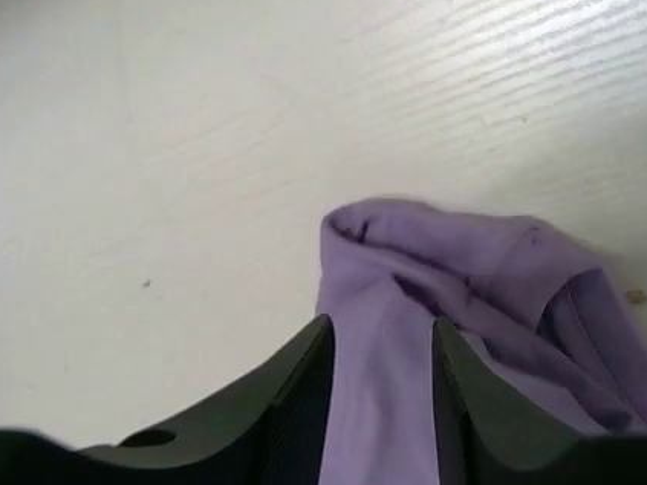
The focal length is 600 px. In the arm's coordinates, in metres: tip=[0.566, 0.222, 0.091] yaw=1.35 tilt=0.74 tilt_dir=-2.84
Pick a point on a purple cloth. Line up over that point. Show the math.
Purple cloth: pixel (534, 302)
Spot straight below the gripper: (434, 290)
Gap right in the picture ≈ 0.029 m
Gap up in the picture ≈ -0.001 m
Picture right, in the arm's axes = (cos(yaw), sin(yaw)) = (cos(1.35), sin(1.35)) = (0.219, 0.976)
Picture up, in the arm's axes = (-sin(yaw), cos(yaw)) = (-0.976, 0.219)
Move = gap right × picture right + gap up × picture up = 0.029 × (0.219, 0.976) + (-0.001) × (-0.976, 0.219) = (0.007, 0.028) m
Goal = tip + move = (0.566, 0.222) + (0.007, 0.028) = (0.573, 0.250) m
Distance to move = √(0.007² + 0.028²) = 0.029 m
Lined up to begin with (within 0.02 m)? 0.029 ≥ 0.02, so no
